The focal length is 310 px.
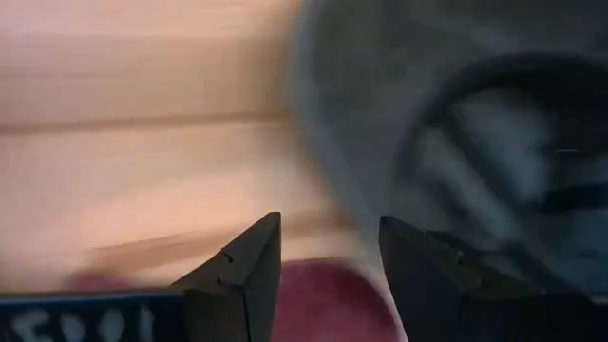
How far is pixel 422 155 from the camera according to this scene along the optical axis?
0.546 feet

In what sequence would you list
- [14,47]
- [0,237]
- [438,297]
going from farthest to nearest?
[0,237], [14,47], [438,297]

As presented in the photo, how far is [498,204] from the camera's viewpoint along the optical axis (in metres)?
0.17

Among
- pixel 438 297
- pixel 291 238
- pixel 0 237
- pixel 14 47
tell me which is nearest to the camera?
pixel 438 297

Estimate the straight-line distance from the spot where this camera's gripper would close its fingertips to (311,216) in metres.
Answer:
0.05

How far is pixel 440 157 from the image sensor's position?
16.7 centimetres

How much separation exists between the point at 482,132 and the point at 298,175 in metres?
0.10

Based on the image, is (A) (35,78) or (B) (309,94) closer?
(A) (35,78)

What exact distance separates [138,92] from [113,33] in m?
0.02

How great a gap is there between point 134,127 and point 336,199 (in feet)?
0.33

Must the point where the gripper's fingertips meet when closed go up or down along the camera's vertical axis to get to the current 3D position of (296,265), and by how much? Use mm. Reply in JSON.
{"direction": "down", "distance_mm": 31}

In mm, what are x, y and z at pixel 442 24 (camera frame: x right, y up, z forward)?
(62, 69, 140)

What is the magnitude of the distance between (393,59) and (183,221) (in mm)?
121

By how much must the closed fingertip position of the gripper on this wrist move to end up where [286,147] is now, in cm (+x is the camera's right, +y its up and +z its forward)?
(-1.9, 3.1, 3.1)

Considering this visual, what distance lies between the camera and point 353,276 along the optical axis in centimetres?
18.0

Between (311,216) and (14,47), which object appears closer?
(14,47)

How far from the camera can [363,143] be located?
0.15m

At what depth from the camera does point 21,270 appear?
122 millimetres

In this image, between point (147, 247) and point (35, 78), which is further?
point (147, 247)

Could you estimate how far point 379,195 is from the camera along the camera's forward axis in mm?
170

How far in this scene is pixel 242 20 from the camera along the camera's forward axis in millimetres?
112

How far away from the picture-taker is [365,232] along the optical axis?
0.582 ft

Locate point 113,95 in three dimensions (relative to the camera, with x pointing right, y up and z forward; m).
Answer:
(-0.068, 0.028, 0.107)

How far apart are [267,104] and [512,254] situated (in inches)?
6.40

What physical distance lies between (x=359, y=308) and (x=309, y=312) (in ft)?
0.10

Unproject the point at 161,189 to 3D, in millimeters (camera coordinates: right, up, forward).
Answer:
(-61, -6, 128)

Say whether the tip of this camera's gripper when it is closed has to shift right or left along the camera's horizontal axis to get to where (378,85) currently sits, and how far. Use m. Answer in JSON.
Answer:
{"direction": "right", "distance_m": 0.024}
